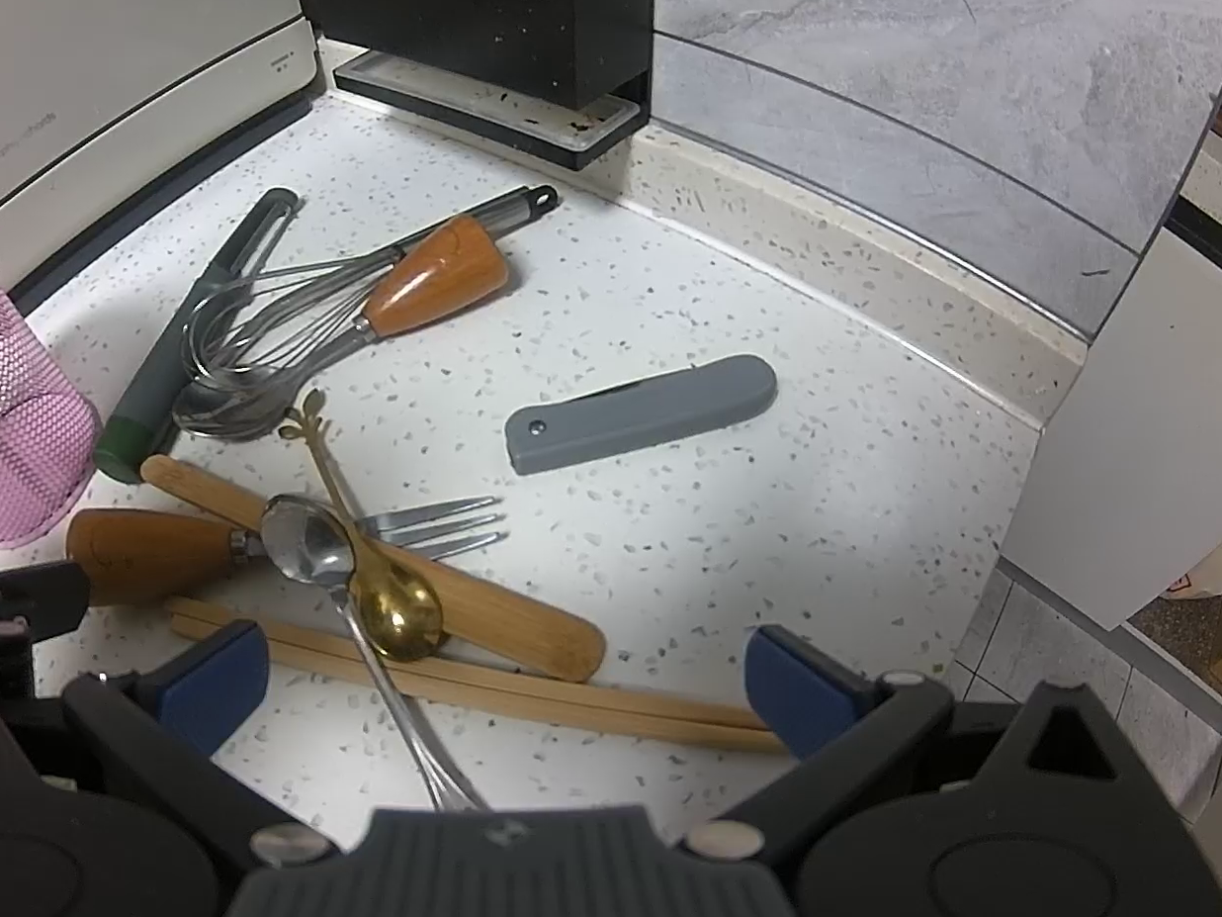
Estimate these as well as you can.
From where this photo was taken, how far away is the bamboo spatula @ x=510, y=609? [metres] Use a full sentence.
The distance between the lens and the bamboo spatula @ x=510, y=609 is 0.222 m.
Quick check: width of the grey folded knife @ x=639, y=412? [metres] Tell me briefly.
In reality, the grey folded knife @ x=639, y=412 is 0.025 m wide.
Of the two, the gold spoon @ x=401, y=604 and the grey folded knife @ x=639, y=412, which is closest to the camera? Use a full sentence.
Of the gold spoon @ x=401, y=604 and the grey folded knife @ x=639, y=412, nearest the camera position is the gold spoon.
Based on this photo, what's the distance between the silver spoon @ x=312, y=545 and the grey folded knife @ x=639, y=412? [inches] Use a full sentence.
The distance separating the silver spoon @ x=312, y=545 and the grey folded knife @ x=639, y=412 is roughly 4.7 in.
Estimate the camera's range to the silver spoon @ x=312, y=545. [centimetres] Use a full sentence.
The distance from the camera to the silver spoon @ x=312, y=545 is 22.8 cm.
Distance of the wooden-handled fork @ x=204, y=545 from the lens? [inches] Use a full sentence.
The wooden-handled fork @ x=204, y=545 lies at roughly 9.0 in from the camera.
